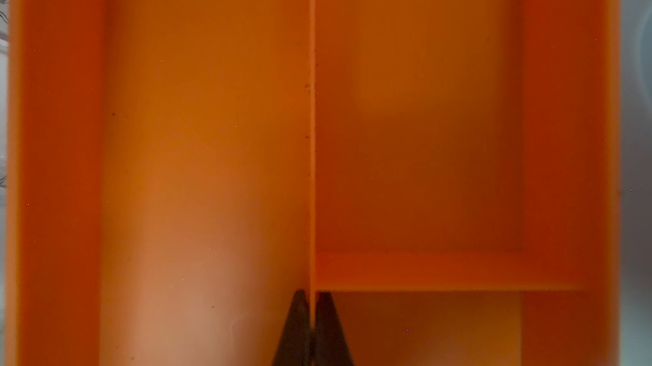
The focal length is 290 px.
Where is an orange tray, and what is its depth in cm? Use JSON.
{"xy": [279, 68], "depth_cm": 10.0}
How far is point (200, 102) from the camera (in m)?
0.100
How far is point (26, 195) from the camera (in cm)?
7.6
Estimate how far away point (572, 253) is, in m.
0.087
